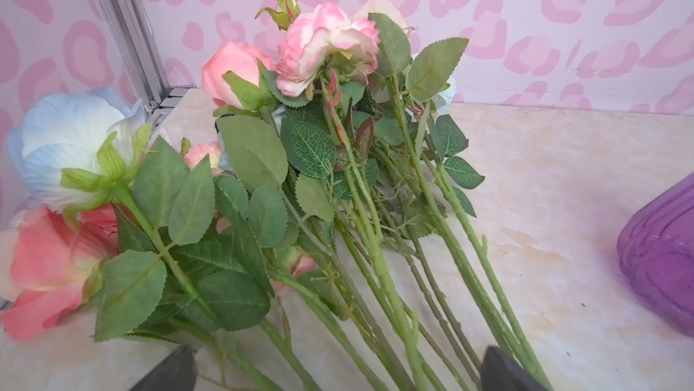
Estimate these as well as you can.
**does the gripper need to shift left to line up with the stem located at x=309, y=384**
Yes.

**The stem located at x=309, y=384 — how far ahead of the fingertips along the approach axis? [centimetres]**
Approx. 3.9 centimeters.

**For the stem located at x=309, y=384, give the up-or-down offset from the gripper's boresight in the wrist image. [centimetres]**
Down: 7.3 centimeters.

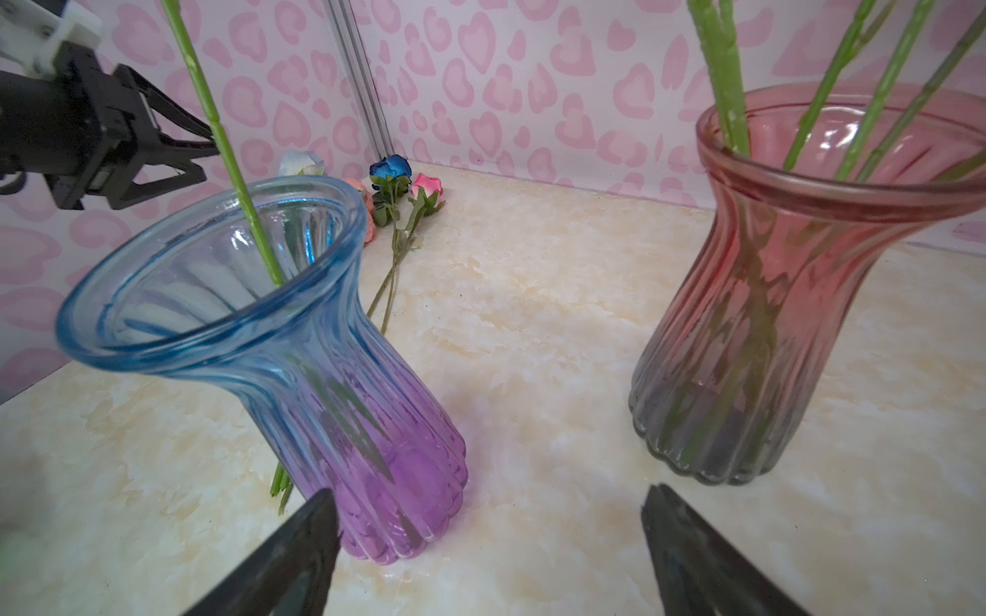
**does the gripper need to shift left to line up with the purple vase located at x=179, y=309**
Yes.

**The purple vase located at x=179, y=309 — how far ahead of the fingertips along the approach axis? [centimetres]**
Approx. 6.2 centimeters.

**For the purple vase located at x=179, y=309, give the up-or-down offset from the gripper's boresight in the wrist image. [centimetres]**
Up: 2.5 centimeters.

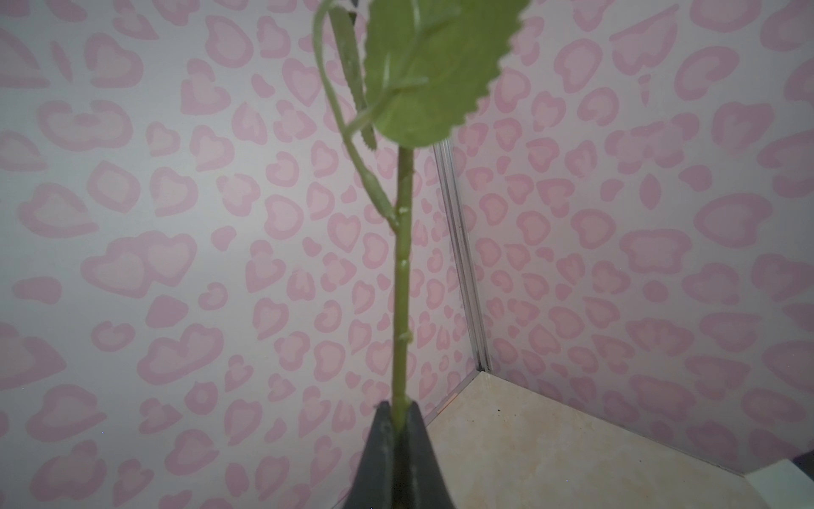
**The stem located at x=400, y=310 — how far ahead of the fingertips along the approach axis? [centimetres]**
Approx. 0.6 centimeters.

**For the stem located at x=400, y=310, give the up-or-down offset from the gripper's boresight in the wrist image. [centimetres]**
Up: 3.6 centimeters.

